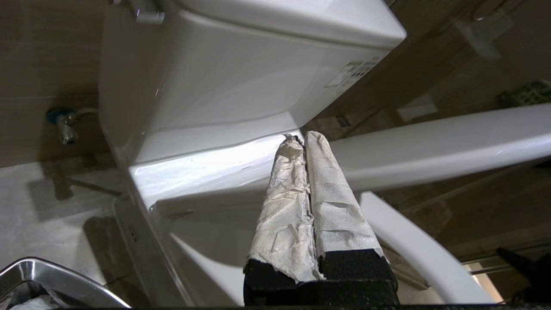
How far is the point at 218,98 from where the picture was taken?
37.7cm

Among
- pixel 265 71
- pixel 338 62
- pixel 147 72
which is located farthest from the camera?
pixel 338 62

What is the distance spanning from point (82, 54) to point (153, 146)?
0.960 ft

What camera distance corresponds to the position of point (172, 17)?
0.24m

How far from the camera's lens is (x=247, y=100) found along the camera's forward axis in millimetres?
423

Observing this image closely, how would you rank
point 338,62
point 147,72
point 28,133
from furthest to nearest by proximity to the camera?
point 28,133
point 338,62
point 147,72

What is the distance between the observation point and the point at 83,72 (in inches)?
22.50

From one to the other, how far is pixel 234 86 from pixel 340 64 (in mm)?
202

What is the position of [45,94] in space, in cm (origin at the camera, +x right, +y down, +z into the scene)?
(-47.9, -13.1, 57.8)

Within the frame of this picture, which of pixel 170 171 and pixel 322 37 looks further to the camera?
pixel 170 171

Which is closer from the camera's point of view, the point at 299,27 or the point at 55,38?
the point at 299,27

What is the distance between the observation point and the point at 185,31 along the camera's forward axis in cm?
25.1

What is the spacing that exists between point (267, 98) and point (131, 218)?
55.3 cm

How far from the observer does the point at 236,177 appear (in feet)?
1.72

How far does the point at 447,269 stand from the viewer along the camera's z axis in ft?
1.46

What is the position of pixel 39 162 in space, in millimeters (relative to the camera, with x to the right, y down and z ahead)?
(-646, 15, 758)

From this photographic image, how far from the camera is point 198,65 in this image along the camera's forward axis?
11.65 inches

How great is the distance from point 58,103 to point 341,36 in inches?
24.22

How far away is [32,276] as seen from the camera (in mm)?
427

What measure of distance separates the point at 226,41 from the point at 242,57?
0.04 m

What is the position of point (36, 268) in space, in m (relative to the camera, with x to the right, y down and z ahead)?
(-0.369, 0.171, 0.428)

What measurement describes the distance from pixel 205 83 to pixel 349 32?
0.698ft
